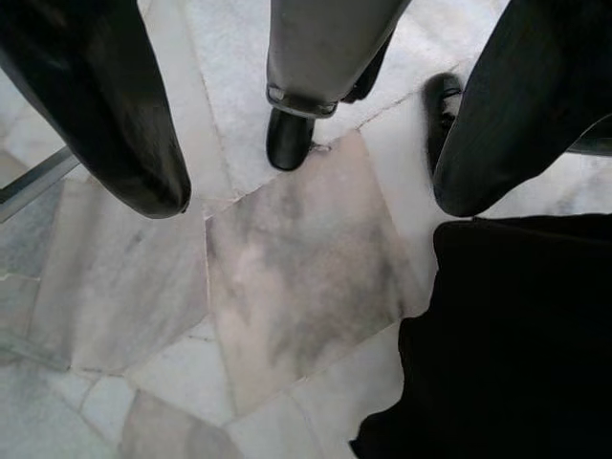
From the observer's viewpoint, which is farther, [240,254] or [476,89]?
[240,254]

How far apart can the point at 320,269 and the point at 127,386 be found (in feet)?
1.256

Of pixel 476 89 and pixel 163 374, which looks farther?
pixel 163 374

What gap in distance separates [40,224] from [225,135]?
340mm

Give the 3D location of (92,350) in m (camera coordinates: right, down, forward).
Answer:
(-0.358, 0.189, 0.630)

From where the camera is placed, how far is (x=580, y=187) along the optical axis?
632mm

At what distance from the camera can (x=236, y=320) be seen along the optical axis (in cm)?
63.5

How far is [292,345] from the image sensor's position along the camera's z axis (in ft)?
2.100

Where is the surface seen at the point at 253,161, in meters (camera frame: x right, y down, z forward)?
(-0.084, -0.127, 0.620)

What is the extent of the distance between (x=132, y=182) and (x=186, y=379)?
25.10 inches

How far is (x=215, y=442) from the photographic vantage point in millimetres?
642

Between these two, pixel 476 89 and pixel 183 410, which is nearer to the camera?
pixel 476 89

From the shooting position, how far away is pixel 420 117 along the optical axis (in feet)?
2.031

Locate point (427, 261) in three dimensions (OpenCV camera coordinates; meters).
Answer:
(0.208, 0.039, 0.636)

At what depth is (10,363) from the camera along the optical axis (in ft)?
2.045

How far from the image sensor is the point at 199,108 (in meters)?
0.607

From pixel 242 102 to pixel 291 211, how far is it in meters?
0.194

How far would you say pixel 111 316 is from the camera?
0.629 meters

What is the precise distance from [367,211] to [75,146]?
0.584 metres

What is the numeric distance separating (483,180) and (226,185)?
570mm

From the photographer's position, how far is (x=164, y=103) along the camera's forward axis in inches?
3.17
